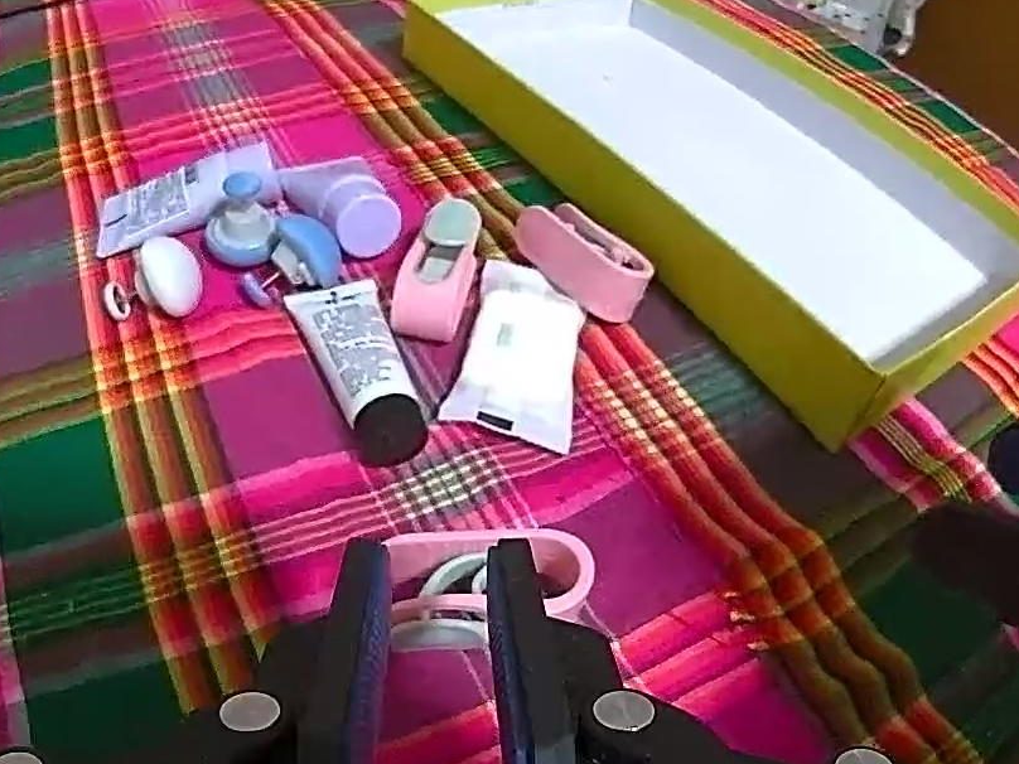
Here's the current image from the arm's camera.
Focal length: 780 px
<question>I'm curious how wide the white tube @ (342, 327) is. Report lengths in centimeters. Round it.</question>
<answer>Around 2 cm, I'd say.</answer>
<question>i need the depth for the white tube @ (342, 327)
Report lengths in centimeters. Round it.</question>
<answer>It's 22 cm away.</answer>
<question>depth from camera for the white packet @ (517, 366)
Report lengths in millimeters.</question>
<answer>Estimated at 221 mm.</answer>
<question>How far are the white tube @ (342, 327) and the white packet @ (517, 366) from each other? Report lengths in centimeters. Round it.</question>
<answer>approx 5 cm</answer>
